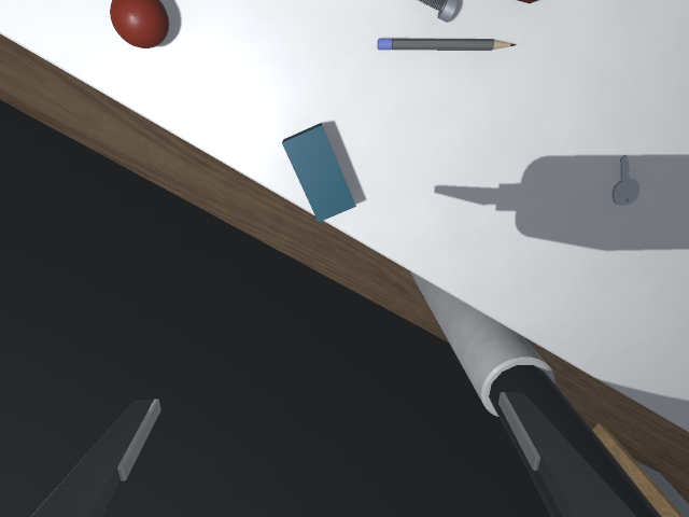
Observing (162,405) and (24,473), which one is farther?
(162,405)

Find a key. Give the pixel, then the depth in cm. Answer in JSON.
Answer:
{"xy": [626, 185], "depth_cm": 44.8}

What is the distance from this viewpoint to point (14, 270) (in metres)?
0.565

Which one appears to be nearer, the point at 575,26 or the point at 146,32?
the point at 146,32

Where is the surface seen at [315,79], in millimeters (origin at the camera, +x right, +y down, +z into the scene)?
(-26, -162, 391)

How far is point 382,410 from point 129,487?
463mm

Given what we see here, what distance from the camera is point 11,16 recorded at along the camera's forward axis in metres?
0.356

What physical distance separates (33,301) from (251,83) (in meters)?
0.401

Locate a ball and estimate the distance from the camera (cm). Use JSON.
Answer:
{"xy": [140, 22], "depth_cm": 32.9}

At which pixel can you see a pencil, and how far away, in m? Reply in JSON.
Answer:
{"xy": [440, 44], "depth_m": 0.381}

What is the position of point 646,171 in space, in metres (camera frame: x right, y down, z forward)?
(0.313, -0.090, 0.447)

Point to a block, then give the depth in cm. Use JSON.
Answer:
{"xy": [319, 172], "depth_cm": 39.1}

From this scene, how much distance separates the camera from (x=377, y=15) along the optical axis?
1.235 ft

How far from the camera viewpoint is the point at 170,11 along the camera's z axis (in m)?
0.363

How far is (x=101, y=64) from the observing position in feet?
1.226

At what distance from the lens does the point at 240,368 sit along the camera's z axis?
0.656m

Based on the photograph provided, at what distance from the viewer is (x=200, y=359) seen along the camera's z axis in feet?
2.046

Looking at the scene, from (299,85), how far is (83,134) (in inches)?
34.48

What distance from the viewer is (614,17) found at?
392mm

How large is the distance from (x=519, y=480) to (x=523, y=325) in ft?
1.673

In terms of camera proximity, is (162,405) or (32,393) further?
(162,405)
